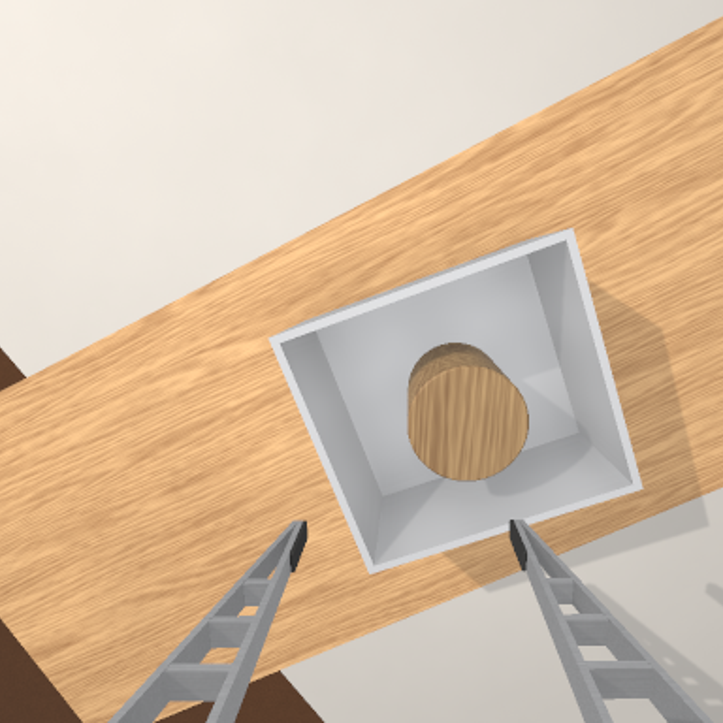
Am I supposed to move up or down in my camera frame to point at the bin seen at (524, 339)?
Up
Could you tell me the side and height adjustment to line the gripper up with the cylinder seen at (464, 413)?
0.025 meters right; 0.015 meters up
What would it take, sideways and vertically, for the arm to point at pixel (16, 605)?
0.264 meters left; 0.143 meters down
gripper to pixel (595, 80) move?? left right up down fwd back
0.097 meters right; 0.174 meters up; 0.130 meters forward
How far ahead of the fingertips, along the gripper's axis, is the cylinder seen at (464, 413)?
0.065 meters
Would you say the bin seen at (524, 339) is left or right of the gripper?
Right
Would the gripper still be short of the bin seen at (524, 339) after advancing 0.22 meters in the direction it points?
No
